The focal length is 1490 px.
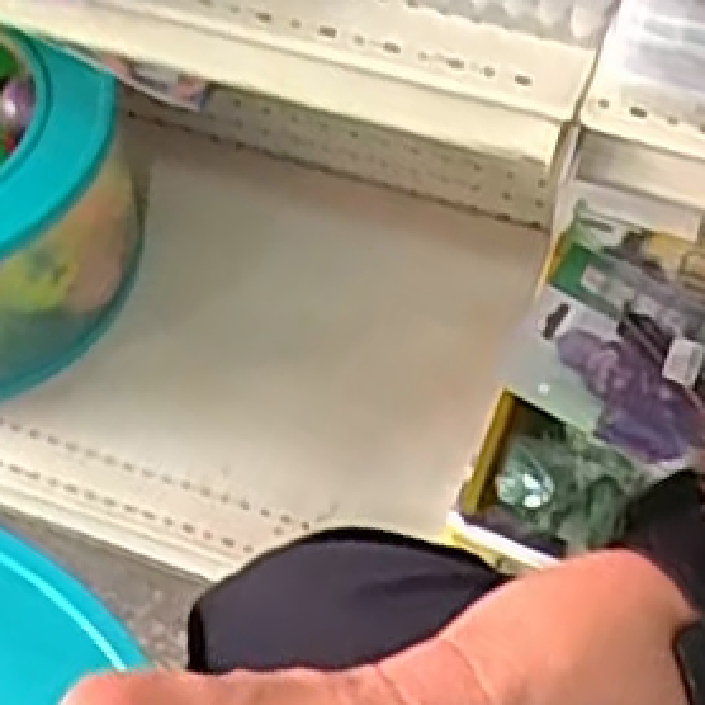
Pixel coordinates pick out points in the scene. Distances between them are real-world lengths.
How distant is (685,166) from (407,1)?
0.153 metres

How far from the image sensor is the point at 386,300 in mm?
1185

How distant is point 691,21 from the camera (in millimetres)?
603

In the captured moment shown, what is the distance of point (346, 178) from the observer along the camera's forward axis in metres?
1.261

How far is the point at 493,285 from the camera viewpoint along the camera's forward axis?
45.80 inches

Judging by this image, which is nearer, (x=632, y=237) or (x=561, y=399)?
(x=561, y=399)

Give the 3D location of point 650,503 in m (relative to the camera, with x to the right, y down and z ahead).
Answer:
(0.064, 0.032, 0.325)

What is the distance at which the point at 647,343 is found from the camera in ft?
3.309

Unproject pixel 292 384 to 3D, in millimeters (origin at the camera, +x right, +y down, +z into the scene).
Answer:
(-46, 24, 1147)

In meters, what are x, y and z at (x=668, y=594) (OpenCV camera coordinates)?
(0.062, 0.048, 0.298)

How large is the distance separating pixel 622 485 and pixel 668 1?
43.6cm

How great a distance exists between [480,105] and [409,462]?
1.480 ft

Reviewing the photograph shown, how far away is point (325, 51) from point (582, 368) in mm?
400

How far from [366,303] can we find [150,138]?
0.842 ft

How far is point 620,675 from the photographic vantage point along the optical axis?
0.288 metres

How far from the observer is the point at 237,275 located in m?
1.215

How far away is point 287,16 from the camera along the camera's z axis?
694mm

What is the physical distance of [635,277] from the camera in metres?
1.061

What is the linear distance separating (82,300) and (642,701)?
879mm
